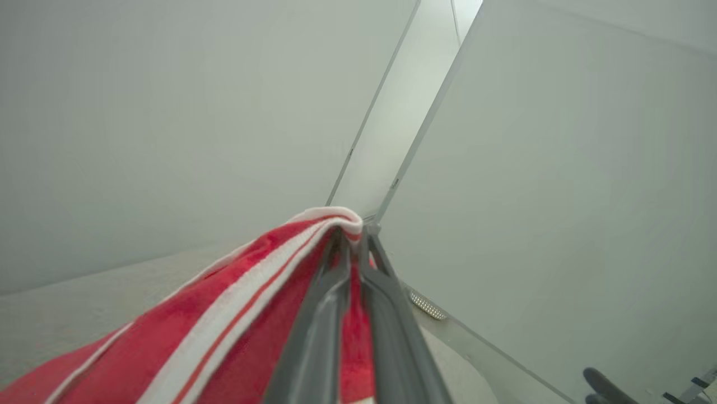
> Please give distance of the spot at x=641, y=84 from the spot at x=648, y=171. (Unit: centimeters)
Roughly 20.2 centimeters in a straight line.
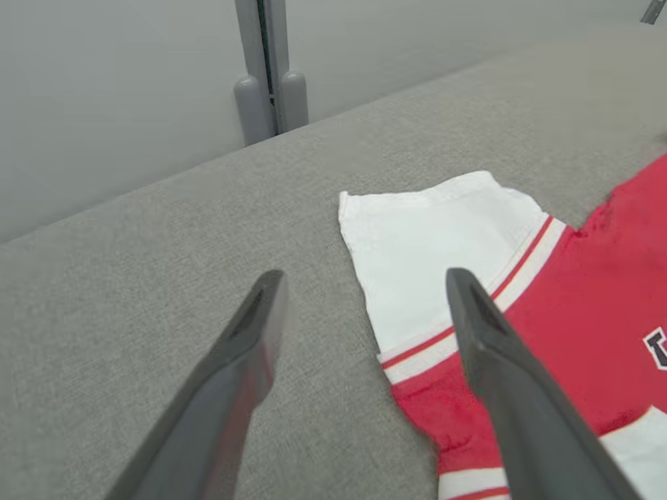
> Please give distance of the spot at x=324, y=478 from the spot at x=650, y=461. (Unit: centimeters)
Roughly 15.8 centimeters in a straight line.
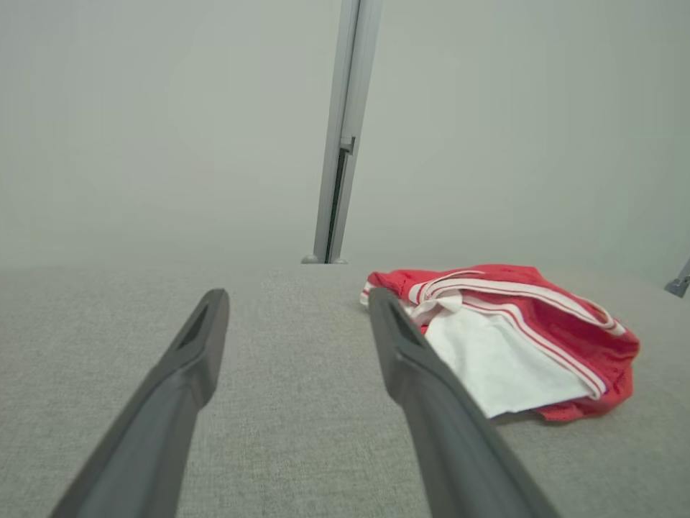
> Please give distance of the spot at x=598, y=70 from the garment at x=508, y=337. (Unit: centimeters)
Roughly 74.6 centimeters in a straight line.
